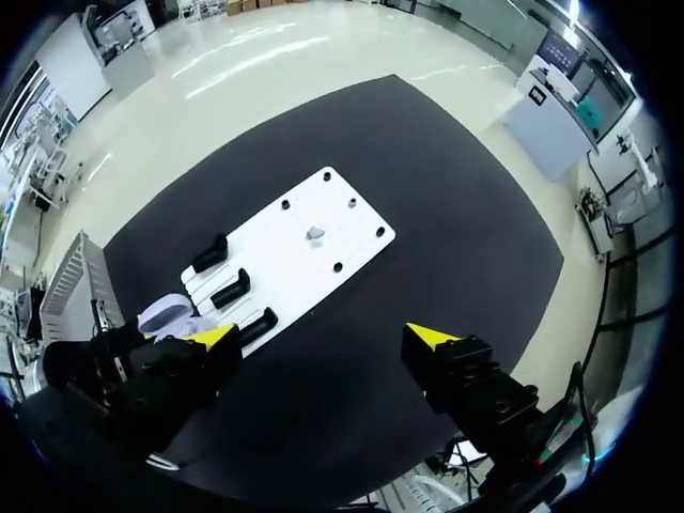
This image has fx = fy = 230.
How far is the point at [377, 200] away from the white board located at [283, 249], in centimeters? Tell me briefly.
About 16.4 cm.
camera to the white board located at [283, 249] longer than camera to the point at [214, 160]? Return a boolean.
false
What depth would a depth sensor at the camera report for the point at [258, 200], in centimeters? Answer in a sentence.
The point at [258, 200] sits about 34.1 cm away.
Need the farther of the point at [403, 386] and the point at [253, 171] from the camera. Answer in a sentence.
I'd go with the point at [253, 171].
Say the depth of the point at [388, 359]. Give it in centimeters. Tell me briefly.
27.4 cm from the camera.
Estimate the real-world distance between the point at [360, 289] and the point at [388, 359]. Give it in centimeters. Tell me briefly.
About 10.7 cm, straight-line.
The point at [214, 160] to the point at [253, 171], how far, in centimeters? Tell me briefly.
Somewhere around 9.6 cm.
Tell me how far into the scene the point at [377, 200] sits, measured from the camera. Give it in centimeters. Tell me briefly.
About 34.7 cm.
